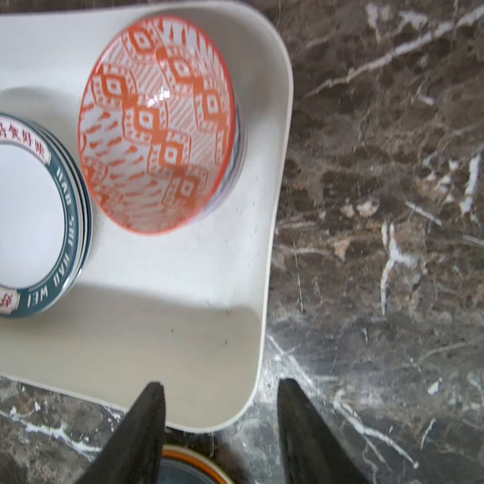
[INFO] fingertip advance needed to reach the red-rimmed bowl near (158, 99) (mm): 160
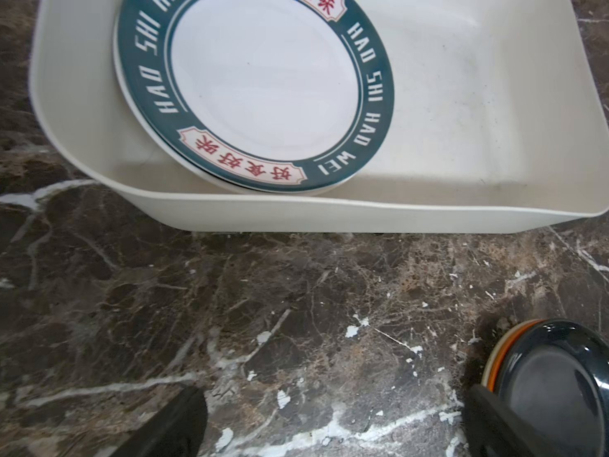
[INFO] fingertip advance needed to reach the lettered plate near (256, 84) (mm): 161
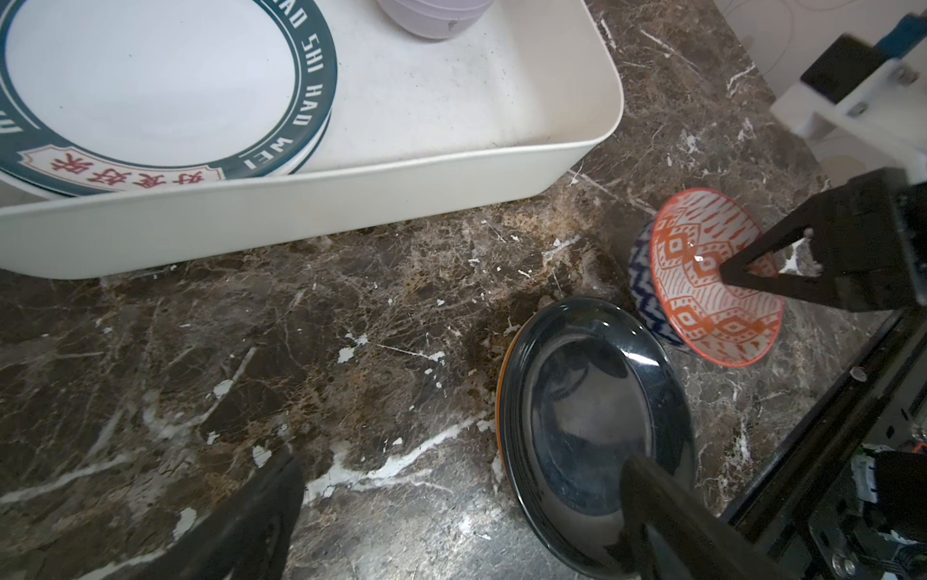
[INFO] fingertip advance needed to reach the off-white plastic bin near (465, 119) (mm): 234
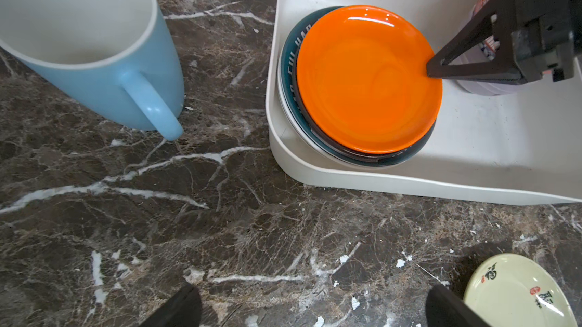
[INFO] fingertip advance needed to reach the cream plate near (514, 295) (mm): 113
